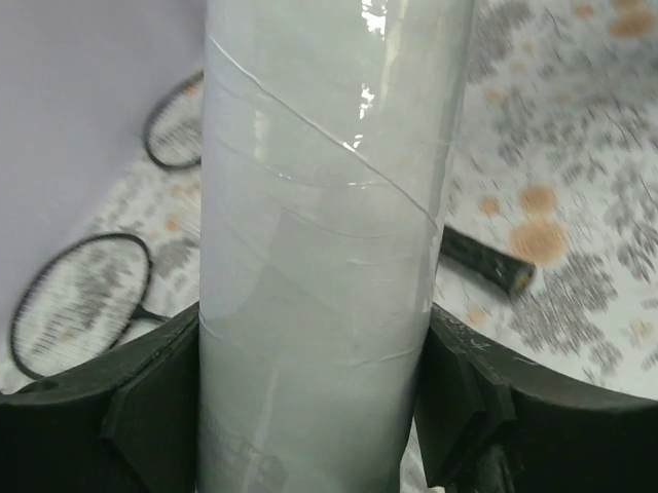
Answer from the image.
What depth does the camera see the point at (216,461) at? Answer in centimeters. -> 10.3 centimeters
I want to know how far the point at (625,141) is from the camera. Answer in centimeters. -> 36.4 centimeters
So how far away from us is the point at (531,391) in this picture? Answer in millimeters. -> 70 millimeters
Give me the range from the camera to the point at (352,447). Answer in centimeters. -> 9.8 centimeters
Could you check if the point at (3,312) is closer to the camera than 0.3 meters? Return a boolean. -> false
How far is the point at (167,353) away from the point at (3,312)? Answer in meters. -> 0.633 meters
